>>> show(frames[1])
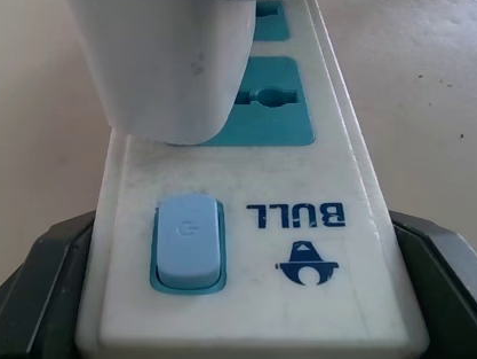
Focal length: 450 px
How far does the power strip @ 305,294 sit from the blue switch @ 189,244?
2.1 centimeters
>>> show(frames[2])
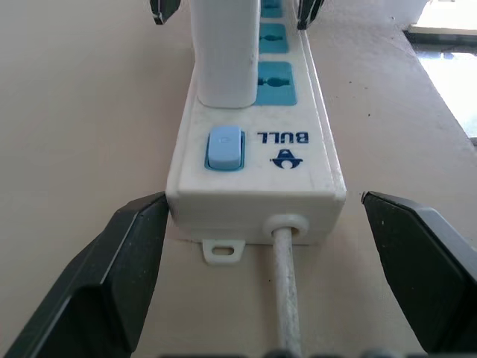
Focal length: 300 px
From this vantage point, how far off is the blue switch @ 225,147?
9.3 centimeters
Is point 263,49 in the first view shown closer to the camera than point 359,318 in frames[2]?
no
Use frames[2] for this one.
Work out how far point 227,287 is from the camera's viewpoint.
10.3 centimeters
